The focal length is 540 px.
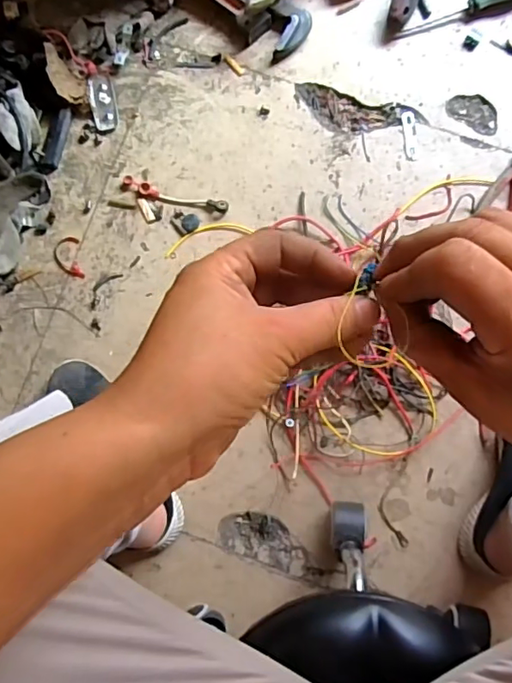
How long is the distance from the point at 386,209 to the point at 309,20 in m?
0.28

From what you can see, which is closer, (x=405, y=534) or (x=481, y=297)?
(x=481, y=297)

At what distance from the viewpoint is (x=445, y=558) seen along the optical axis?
658 mm

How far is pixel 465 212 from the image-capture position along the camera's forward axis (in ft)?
2.24

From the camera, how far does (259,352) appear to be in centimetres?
21.4

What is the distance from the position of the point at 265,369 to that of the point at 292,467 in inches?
18.64

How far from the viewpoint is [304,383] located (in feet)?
2.19

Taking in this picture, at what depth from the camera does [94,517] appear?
0.20 m

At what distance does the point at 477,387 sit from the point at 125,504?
150mm

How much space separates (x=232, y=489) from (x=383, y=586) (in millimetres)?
212

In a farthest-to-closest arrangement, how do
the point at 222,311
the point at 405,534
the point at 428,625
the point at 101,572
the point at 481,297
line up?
the point at 405,534, the point at 428,625, the point at 101,572, the point at 222,311, the point at 481,297

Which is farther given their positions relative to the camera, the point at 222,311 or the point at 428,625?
the point at 428,625

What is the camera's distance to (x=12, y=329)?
0.70 meters

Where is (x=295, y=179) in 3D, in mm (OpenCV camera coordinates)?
(51, -212, 701)

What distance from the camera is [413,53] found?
715mm

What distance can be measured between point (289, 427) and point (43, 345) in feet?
1.09

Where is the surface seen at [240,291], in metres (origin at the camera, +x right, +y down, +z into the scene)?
(-0.007, -0.022, 0.238)

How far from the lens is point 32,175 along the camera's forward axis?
693 millimetres

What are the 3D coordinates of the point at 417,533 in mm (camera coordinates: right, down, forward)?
(196, 232, 662)

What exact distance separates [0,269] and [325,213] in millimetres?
422

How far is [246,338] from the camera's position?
21.4cm

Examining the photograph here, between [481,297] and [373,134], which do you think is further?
[373,134]

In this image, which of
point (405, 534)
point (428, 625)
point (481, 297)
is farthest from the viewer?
point (405, 534)
